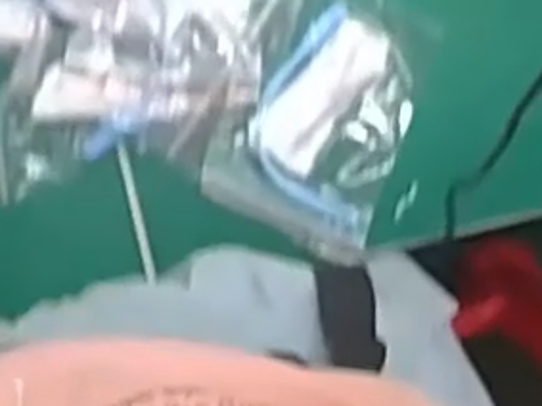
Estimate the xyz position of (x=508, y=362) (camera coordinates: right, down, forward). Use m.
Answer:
(0.193, 0.130, 0.953)

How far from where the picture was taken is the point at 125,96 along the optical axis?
51.7 centimetres

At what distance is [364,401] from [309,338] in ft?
0.231

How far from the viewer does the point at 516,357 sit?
0.960 m

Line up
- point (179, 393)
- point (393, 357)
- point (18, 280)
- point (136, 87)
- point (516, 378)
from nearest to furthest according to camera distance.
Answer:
point (179, 393) < point (393, 357) < point (136, 87) < point (18, 280) < point (516, 378)

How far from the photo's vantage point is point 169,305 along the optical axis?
46.6 cm

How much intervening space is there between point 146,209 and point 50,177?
0.156ft

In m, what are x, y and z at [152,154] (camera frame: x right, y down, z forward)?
(-0.055, -0.023, 0.535)

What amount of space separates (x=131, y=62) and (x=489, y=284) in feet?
2.970

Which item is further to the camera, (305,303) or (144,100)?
(144,100)

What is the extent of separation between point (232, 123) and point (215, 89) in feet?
0.098

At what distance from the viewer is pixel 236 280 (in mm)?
479

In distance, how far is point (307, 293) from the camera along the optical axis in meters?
0.471

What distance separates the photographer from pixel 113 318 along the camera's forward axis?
463 millimetres

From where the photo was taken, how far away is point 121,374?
14.16 inches

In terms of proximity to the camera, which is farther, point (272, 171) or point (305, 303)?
point (272, 171)

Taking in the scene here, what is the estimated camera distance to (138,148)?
0.543 metres

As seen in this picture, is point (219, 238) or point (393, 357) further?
point (219, 238)

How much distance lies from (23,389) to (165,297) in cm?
11.5

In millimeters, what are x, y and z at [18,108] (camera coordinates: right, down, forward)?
(-116, -44, 530)

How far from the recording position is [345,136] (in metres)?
0.557

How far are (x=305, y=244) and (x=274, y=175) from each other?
0.117ft

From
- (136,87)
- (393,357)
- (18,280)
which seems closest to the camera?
(393,357)
